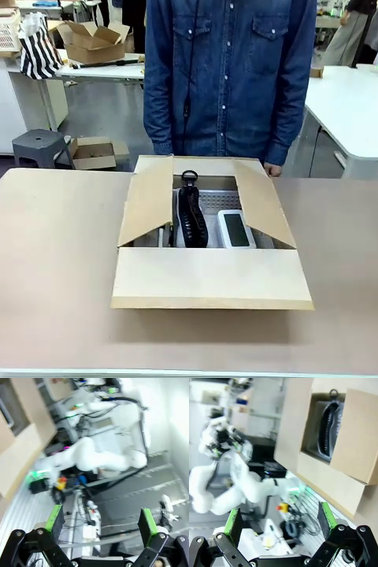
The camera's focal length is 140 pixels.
> What depth does the camera see the spot at pixel (x=272, y=526) at?
112.0 cm
> Between the spot at pixel (x=261, y=538) and the spot at pixel (x=280, y=407), how far is it?
229.8 cm
> Of the box @ (x=352, y=437) and the spot at pixel (x=191, y=530), which one is farther from the camera?
the spot at pixel (x=191, y=530)
> Tell me the distance between the camera and the spot at pixel (x=284, y=405).
91.1 cm
> Need the farther of the spot at pixel (x=371, y=420) and the spot at pixel (x=261, y=538) from the camera.
the spot at pixel (x=261, y=538)
